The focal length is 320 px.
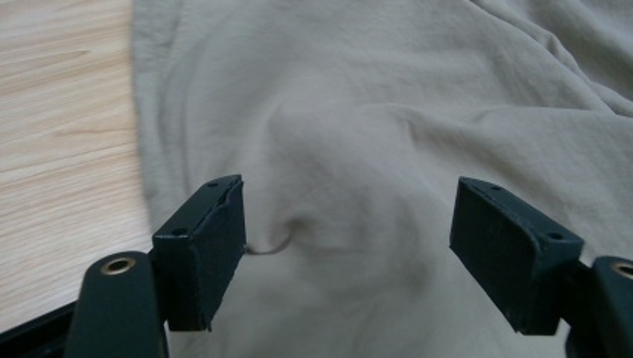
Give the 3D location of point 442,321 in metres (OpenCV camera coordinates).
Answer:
(0.052, 0.059, 0.132)

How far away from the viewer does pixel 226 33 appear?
0.202 m

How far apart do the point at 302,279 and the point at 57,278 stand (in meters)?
0.097

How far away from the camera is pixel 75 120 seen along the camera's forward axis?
0.165 metres

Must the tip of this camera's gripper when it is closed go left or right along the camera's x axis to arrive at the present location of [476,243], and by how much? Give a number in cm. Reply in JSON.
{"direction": "right", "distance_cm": 3.3}

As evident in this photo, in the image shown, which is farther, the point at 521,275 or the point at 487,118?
the point at 487,118

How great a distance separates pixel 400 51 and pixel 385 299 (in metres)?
0.156

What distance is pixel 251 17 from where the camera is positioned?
21.1cm

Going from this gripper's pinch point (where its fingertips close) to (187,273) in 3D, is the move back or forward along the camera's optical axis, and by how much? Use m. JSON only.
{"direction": "back", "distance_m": 0.044}

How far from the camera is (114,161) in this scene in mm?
155

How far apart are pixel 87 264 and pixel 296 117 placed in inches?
4.59

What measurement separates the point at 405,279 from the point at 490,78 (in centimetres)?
14.4

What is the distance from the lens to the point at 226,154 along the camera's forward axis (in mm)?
165

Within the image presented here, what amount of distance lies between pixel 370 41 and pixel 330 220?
0.431ft

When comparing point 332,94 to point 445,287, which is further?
point 332,94

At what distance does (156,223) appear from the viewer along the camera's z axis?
0.464 feet

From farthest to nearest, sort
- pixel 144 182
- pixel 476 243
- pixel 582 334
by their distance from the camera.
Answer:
1. pixel 144 182
2. pixel 476 243
3. pixel 582 334

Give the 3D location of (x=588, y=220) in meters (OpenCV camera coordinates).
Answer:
(0.138, 0.021, 0.162)

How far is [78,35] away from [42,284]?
15.5 cm

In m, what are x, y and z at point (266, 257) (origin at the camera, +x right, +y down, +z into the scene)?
(-0.021, 0.034, 0.140)

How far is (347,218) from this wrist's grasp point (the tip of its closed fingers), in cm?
3.8

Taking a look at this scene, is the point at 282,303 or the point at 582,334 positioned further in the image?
the point at 282,303

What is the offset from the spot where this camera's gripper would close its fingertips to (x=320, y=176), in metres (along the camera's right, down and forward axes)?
(-0.008, -0.007, 0.046)

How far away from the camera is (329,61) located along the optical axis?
0.204 m

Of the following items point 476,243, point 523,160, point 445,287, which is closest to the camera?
point 476,243

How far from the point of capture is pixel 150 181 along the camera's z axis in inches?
5.98

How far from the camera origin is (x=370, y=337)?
128mm
